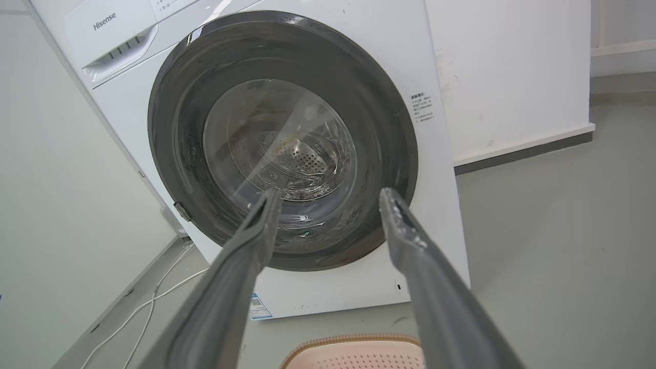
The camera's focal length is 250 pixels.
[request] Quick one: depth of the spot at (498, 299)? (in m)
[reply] 0.599
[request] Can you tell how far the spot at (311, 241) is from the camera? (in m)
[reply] 0.549
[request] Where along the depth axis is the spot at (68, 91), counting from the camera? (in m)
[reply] 1.098
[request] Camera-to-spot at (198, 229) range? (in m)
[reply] 0.610
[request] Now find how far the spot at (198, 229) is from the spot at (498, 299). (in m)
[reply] 0.753
